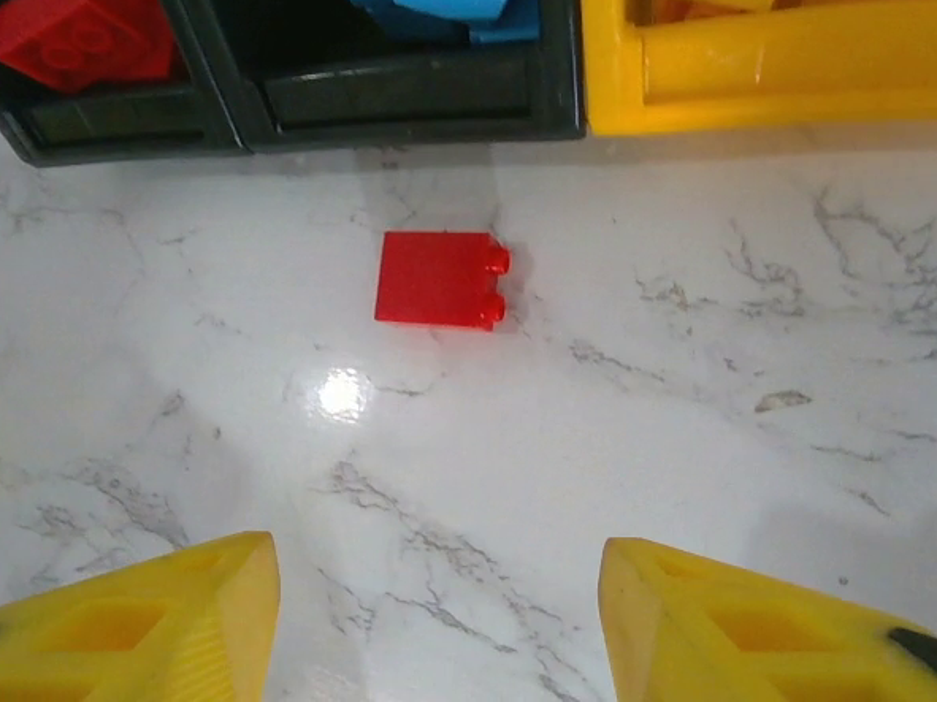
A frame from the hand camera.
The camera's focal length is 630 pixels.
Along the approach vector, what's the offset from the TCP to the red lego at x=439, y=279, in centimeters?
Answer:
The red lego at x=439, y=279 is 12.5 cm ahead.
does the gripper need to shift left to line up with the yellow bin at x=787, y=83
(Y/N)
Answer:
N.
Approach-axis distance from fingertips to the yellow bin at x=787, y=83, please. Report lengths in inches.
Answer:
About 4.0 in.
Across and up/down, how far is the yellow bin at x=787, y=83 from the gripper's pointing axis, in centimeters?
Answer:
Move the gripper 8.8 cm right and 6.2 cm up.
